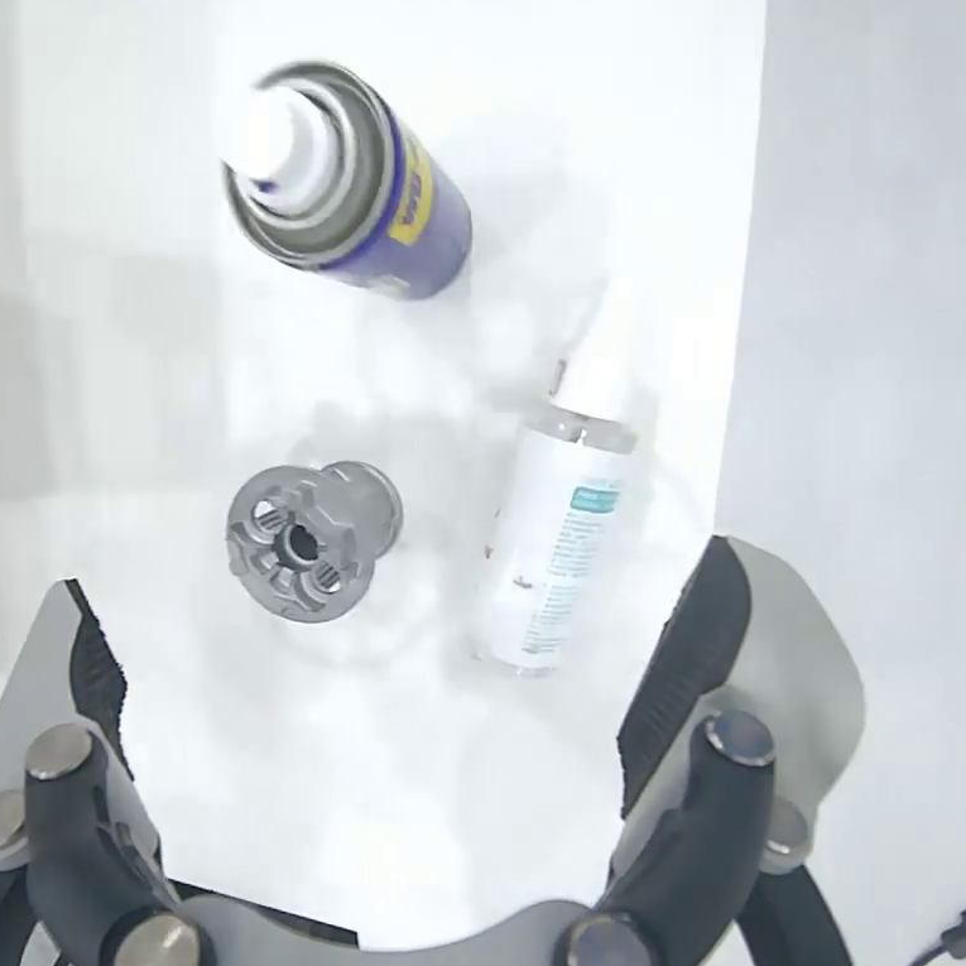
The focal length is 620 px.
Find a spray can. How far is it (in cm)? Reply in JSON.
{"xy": [326, 179], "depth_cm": 13.5}
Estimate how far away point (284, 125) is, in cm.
12.5
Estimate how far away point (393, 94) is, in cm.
21.7
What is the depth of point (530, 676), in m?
0.264
